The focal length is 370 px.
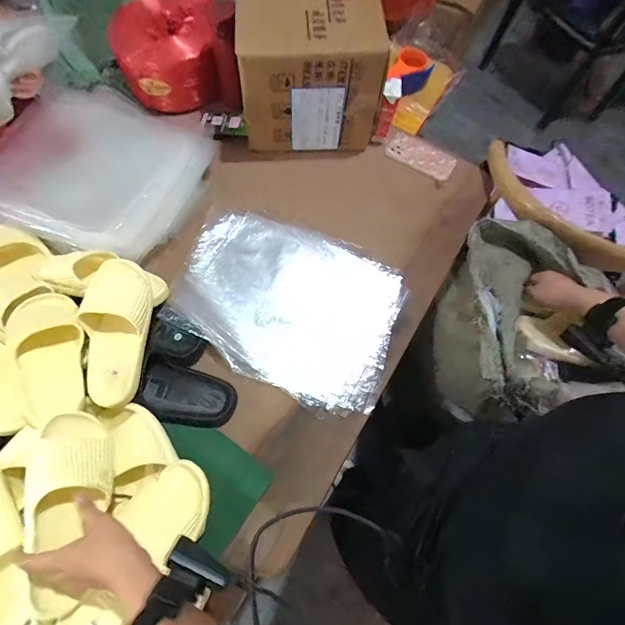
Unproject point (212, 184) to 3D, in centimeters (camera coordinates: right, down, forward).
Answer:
(-22.0, -28.1, 82.3)

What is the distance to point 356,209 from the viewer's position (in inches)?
33.49

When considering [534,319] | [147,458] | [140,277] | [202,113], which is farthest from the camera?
[202,113]

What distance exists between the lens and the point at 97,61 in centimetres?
109.4

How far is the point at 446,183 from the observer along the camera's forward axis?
84.5cm

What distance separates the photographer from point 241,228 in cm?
77.9

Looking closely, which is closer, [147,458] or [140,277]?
[147,458]

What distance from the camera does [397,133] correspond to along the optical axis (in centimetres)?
87.6

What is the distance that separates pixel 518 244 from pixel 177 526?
0.77 m

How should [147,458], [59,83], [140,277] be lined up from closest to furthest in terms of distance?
[147,458] < [140,277] < [59,83]

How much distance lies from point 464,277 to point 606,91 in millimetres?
1771

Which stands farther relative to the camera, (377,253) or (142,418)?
(377,253)

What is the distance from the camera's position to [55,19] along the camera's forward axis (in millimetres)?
1019

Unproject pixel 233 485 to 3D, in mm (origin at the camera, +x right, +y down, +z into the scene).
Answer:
(-147, 321, 695)

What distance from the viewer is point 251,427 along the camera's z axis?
0.66 meters

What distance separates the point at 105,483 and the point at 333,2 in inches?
34.37

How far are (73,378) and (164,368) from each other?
0.478 feet

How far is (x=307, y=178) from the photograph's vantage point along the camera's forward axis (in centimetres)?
81.4

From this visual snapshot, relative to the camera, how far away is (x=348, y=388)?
2.273 ft

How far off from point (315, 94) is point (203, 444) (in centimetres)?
69.9

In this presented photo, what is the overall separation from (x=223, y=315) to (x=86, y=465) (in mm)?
321

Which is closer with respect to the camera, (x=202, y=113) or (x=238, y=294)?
(x=238, y=294)

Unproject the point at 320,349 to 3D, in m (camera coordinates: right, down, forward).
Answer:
(0.015, 0.071, 0.712)
